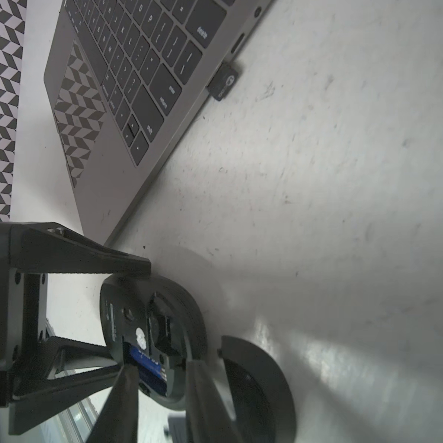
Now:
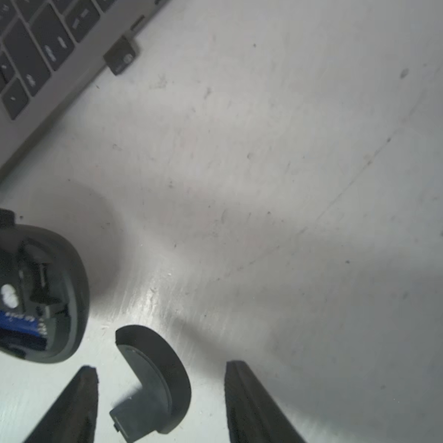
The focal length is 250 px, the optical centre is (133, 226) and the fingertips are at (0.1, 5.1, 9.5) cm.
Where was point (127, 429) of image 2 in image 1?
out of view
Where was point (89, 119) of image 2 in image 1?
[197, 149]
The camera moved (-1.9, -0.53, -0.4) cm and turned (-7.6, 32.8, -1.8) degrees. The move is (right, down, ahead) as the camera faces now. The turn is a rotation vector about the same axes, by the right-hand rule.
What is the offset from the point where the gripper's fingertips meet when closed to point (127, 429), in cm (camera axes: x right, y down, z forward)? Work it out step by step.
In image 1: out of view, so can't triangulate
Estimated depth ≈ 13.1 cm
Right of the camera ≈ -0.4 cm
Down from the camera ≈ 9.9 cm
From the fingertips = (right, down, depth) − fingertips = (-0.4, 9.9, 13.1) − (0.1, 5.1, 9.5) = (-0.5, 4.8, 3.6) cm
Between the fingers? no
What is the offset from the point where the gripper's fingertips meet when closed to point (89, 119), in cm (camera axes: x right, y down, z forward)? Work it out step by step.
In image 1: (197, 149)
Lens distortion: small
Without the rotation = (197, 149) rotated by (7.6, -32.8, 1.8) degrees = (52, 108)
Parallax in x = 52 − 89 = -37 px
Pixels from centre = 52 − 133 = -81 px
Depth = (focal length × move right − pixels from centre × move ahead) / parallax = (250 × (-1.9) − (-81) × (-0.4)) / (-37) = (-475 − 32.4) / (-37) = -507.4 / (-37) = 13.7 cm
Right of the camera ≈ -2.4 cm
Down from the camera ≈ -5.4 cm
From the fingertips = (right, down, depth) − fingertips = (-2.4, -5.4, 13.7) − (0.1, 5.1, 9.5) = (-2.5, -10.5, 4.2) cm
Between the fingers? no
